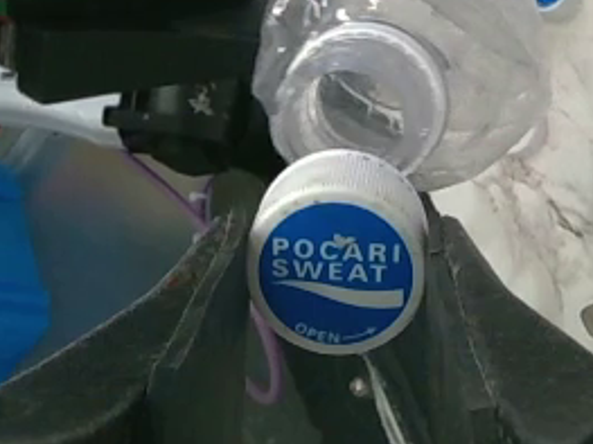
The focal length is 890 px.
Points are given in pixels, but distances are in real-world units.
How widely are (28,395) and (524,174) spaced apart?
0.447 meters

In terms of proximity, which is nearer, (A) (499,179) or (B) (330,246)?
(B) (330,246)

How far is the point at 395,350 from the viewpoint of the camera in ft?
1.800

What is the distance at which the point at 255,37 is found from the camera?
256 mm

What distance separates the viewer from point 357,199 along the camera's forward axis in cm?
13.7

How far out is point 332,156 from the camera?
0.147 m

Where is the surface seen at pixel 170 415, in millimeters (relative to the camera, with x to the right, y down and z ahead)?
(-10, 16, 78)

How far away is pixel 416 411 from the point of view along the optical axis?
530 mm

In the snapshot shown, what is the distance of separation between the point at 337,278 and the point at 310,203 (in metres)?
0.013

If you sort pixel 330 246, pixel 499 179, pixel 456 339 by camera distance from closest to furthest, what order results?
pixel 456 339 → pixel 330 246 → pixel 499 179

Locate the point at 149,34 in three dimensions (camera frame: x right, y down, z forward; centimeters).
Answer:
(-4.0, -5.2, 24.5)

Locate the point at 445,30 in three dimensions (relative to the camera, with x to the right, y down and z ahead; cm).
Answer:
(3.2, -4.1, 18.6)

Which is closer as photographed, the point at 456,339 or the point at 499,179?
the point at 456,339

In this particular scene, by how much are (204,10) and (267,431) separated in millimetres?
403

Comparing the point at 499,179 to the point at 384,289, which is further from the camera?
the point at 499,179

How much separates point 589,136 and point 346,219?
368 millimetres

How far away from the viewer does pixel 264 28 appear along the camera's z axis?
8.01 inches

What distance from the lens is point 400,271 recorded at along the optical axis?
5.53 inches

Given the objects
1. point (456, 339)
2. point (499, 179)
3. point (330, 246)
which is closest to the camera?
point (456, 339)

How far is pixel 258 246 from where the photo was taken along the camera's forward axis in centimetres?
12.8

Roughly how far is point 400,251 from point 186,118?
0.400 meters

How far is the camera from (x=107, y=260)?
31.61 inches
